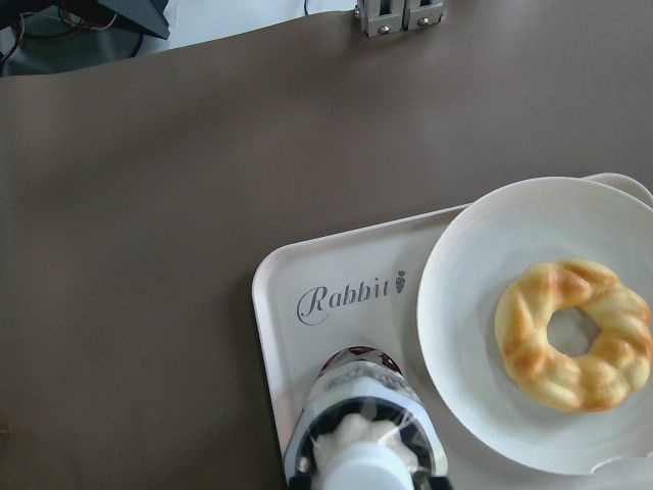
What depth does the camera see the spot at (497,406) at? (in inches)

13 in.

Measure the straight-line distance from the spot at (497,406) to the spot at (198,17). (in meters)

0.48 m.

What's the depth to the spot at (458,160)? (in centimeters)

37 cm.

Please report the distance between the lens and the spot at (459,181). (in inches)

15 in.

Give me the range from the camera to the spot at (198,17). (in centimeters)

51 cm.

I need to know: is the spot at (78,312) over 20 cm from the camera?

Yes.

